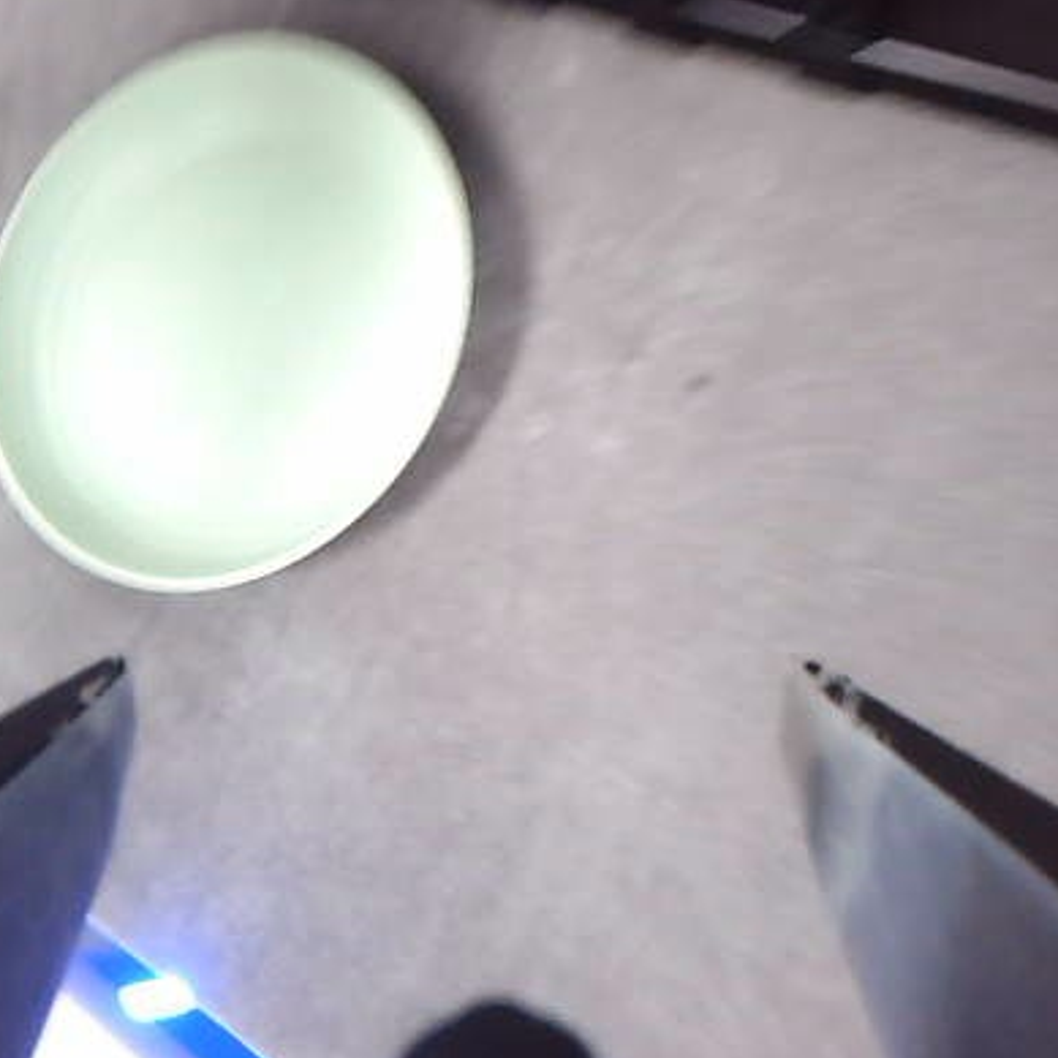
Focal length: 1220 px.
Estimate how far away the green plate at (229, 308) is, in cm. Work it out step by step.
Actual size ≈ 20.0 cm
Edge pixels: (79, 567), (369, 60)
Size in pixels = √((369 - 79)² + (567 - 60)²) = 584 px
Depth = focal length · actual size / size in pixels = 1220 · 20.0 / 584 = 41.8 cm
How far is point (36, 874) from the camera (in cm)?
10.4
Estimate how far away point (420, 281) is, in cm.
42.3
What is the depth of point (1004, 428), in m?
0.345
